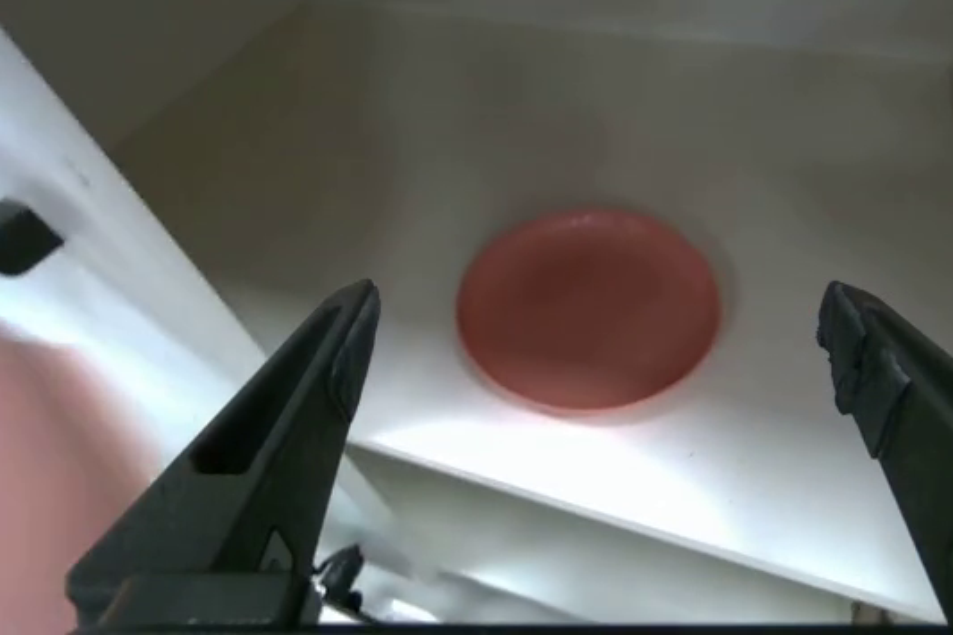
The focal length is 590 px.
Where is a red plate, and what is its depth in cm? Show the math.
Position in the image: (590, 294)
Opposite edges: (461, 335), (716, 285)
Span in the image = √((716 - 461)² + (335 - 285)²) = 260 px
Physical span ≈ 15.9 cm
Distance from the camera = focal length × physical span / span in the image = 590 × 15.9 / 260 = 36.1 cm
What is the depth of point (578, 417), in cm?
32.9
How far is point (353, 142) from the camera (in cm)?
49.4
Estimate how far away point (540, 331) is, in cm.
35.2
